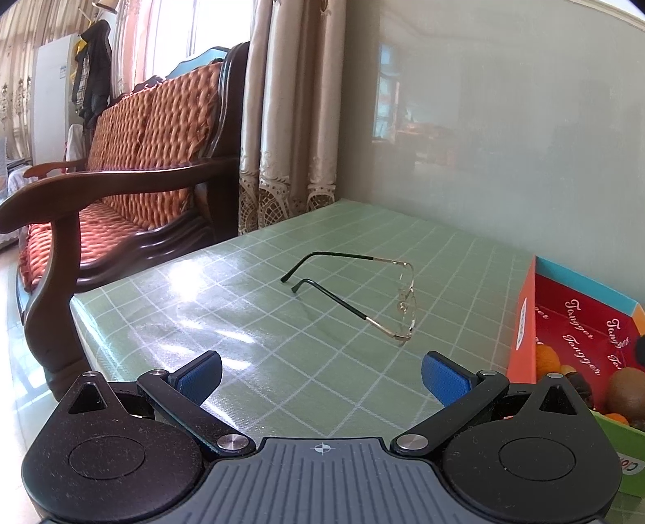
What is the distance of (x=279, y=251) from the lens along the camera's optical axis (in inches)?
14.53

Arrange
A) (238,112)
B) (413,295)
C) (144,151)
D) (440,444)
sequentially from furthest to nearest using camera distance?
(144,151)
(238,112)
(413,295)
(440,444)

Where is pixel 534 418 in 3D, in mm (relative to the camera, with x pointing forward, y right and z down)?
(59, 56, 40)

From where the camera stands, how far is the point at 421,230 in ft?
1.615

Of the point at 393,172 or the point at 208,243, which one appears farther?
the point at 208,243

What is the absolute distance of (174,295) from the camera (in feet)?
0.881

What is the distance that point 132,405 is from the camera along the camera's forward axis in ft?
0.250

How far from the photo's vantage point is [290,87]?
0.534m

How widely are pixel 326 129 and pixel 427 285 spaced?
41.0 centimetres

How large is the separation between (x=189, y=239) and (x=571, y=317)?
2.473 ft

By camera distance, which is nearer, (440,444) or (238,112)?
(440,444)

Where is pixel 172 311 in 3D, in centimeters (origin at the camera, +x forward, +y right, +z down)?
(24.6, -13.3, 4.2)

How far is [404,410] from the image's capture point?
6.87 inches

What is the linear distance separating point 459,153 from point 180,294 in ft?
1.694

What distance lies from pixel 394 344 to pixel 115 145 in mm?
1419

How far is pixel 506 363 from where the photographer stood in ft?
0.702

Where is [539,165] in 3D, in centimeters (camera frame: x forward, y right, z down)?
(42.1, 38.1, -17.8)

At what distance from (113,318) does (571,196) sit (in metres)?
0.670

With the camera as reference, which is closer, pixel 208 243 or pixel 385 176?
pixel 385 176

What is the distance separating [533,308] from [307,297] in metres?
0.197

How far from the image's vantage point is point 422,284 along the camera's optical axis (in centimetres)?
32.6

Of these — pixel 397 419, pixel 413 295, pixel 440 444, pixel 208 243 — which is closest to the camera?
pixel 440 444

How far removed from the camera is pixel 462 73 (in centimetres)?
45.0
